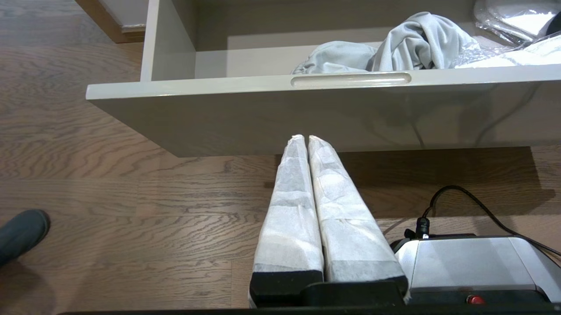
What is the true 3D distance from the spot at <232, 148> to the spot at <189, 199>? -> 49.3 centimetres
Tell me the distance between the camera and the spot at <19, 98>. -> 102.0 centimetres
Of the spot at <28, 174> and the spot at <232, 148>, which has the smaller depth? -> the spot at <232, 148>
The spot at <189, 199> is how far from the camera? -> 88.3 centimetres
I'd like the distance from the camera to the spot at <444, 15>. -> 54.7 centimetres
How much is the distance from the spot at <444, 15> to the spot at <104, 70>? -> 107.2 centimetres
